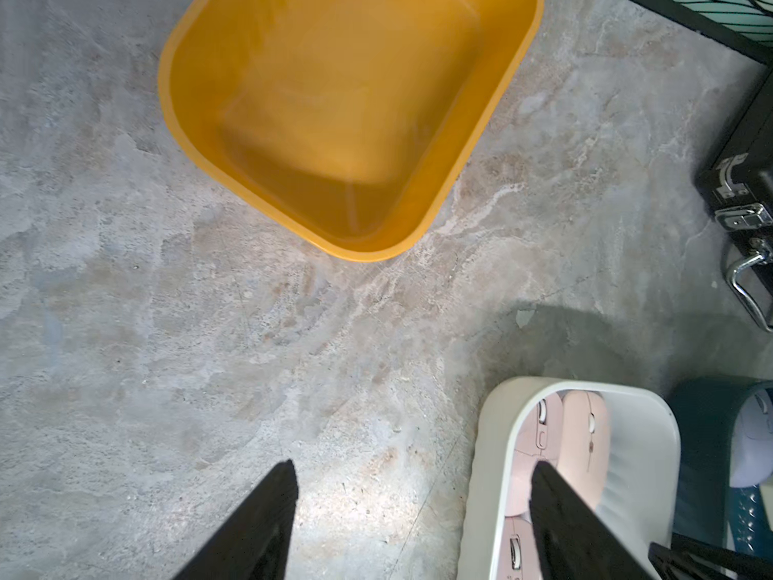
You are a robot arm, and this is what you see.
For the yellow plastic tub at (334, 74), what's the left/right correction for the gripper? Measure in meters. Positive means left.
+0.059

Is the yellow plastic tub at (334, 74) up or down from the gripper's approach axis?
up

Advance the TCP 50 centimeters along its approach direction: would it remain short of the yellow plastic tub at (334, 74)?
no

